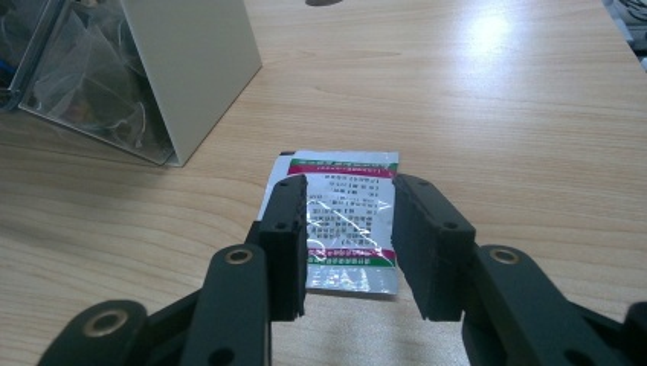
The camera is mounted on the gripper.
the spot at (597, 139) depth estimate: 7.0 in
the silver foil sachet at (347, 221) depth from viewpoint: 6.3 in
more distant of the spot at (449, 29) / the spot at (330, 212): The spot at (449, 29)
